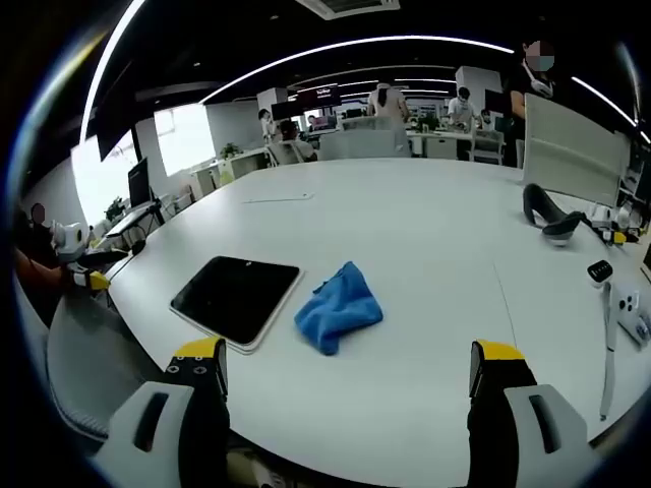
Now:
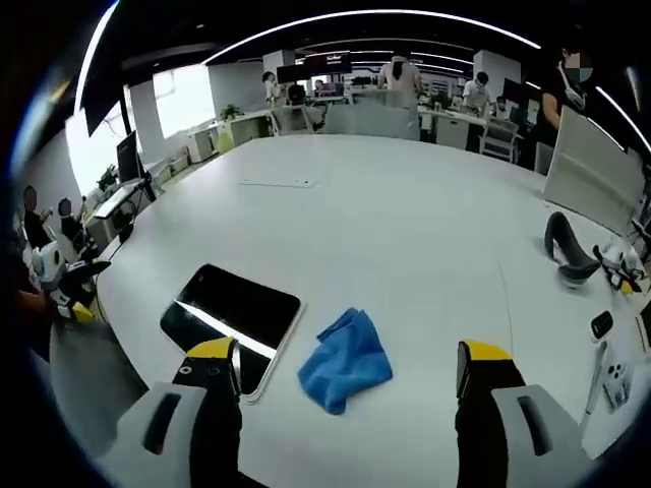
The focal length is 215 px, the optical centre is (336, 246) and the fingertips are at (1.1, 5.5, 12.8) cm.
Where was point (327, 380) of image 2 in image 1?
[320, 316]
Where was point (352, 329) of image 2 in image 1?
[343, 278]
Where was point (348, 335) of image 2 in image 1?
[340, 283]
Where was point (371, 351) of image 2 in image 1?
[361, 296]
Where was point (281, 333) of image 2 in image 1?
[280, 294]
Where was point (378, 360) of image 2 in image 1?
[368, 302]
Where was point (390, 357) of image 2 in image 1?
[379, 302]
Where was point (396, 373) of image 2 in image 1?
[386, 315]
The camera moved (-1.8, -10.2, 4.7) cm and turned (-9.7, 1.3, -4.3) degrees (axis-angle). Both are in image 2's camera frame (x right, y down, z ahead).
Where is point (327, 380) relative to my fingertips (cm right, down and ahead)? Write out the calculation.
Match in image 1: (320, 316)
Lens distortion: too large to triangulate
Estimated depth ≈ 19.1 cm
Right of the camera ≈ -1.0 cm
Down from the camera ≈ 13.9 cm
Offset = (right, down, depth) - fingertips = (-1.0, 13.9, 19.1) - (1.1, 5.5, 12.8) = (-2.1, 8.4, 6.3) cm
Between the fingers? no
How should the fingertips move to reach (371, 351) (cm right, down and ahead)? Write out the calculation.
Match in image 1: (361, 296)
Lens distortion: too large to triangulate
Estimated depth ≈ 22.3 cm
Right of the camera ≈ 4.1 cm
Down from the camera ≈ 12.0 cm
Offset = (right, down, depth) - fingertips = (4.1, 12.0, 22.3) - (1.1, 5.5, 12.8) = (3.0, 6.5, 9.5) cm
Between the fingers? no
